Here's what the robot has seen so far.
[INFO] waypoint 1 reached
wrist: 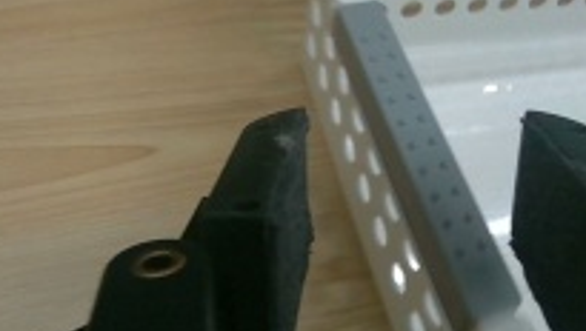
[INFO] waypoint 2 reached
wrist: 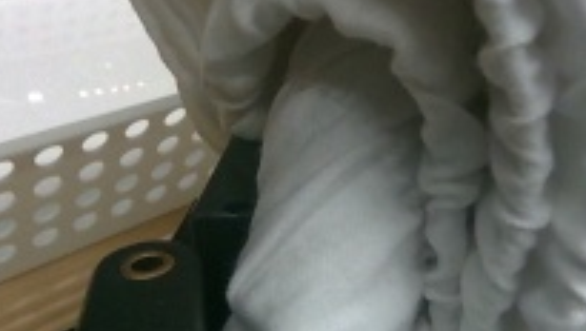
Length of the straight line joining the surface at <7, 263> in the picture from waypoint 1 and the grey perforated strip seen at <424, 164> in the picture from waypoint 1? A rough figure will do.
13 cm.
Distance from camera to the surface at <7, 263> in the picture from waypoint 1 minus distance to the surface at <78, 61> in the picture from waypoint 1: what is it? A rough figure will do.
-4 cm.
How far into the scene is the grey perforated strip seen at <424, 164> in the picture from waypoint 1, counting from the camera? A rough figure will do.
11 cm.
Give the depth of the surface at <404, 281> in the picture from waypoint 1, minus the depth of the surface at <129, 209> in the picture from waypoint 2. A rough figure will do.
-9 cm.
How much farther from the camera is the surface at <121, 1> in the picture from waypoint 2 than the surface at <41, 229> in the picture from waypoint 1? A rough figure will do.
18 cm.
